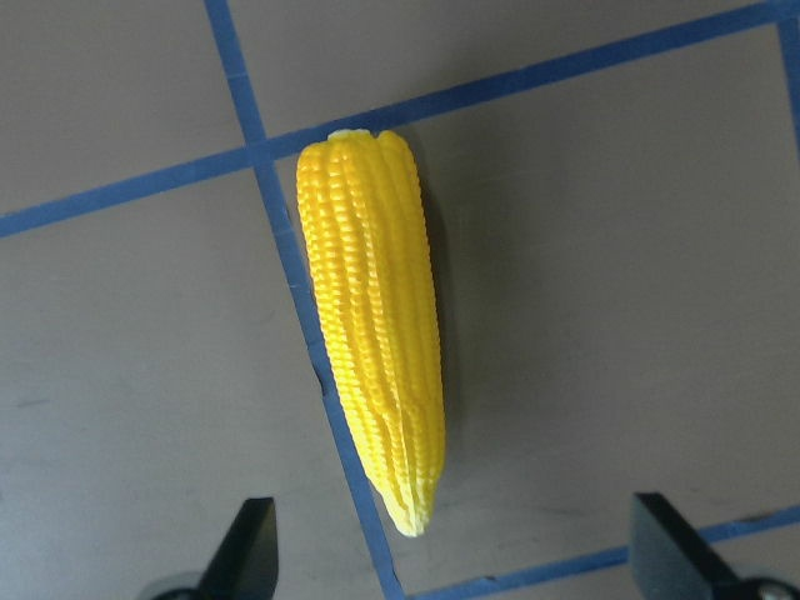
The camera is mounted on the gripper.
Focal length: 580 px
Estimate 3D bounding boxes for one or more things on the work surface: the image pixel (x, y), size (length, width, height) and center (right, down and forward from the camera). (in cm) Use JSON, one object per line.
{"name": "yellow corn cob", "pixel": [363, 220], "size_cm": [17.6, 4.8, 4.6], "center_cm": [-0.7, 1.9, 25.4]}

